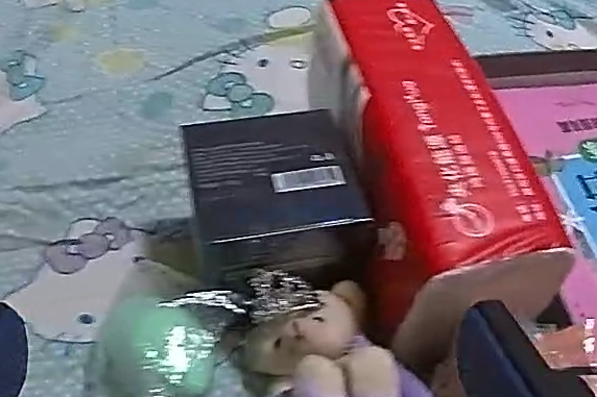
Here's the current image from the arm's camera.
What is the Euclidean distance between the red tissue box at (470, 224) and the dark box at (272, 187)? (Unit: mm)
Somewhere around 85 millimetres.
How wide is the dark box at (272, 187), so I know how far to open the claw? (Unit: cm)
7.2 centimetres, roughly.
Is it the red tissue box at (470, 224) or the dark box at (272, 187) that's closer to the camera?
Going with the red tissue box.
